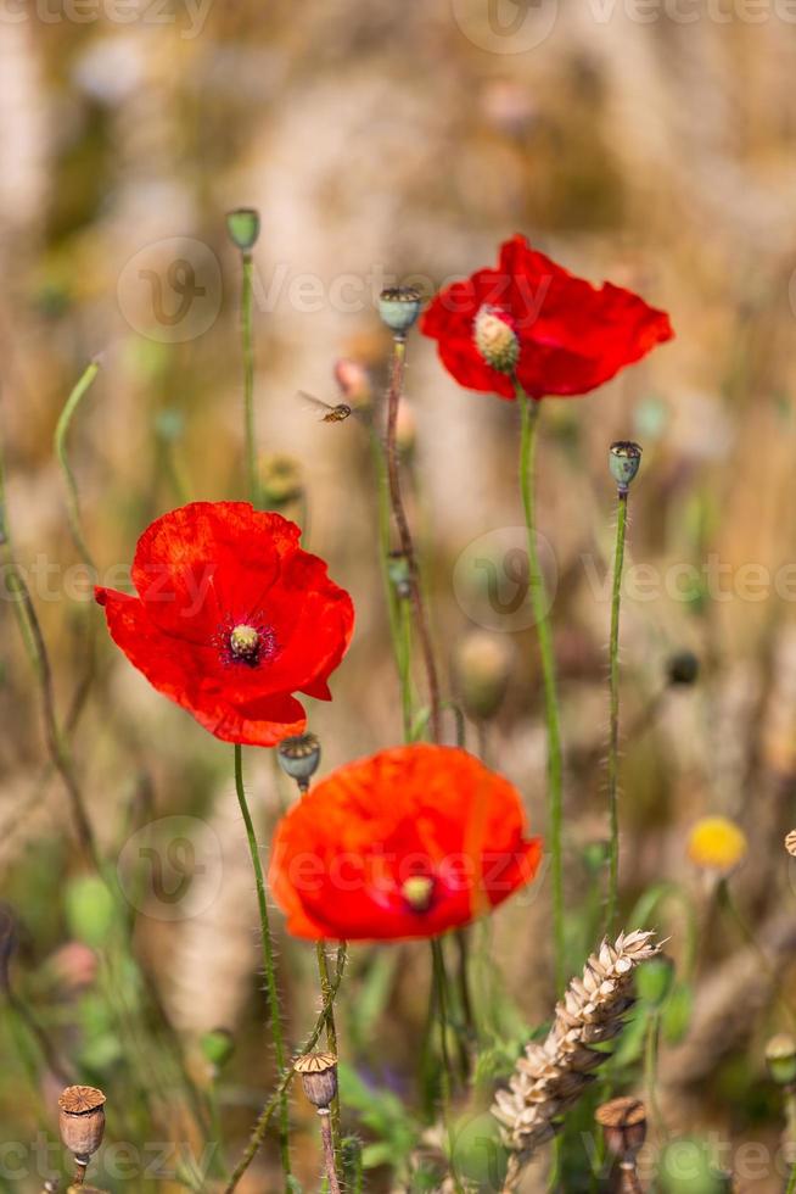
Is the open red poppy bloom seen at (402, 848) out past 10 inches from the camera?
Yes.
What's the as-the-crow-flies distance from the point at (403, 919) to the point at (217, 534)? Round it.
Roughly 5 inches.
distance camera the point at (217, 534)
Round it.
Roughly 23 inches.
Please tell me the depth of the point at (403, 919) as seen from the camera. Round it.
Roughly 21 inches.
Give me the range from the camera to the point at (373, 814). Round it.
Roughly 22 inches.
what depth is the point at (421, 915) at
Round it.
Roughly 21 inches.
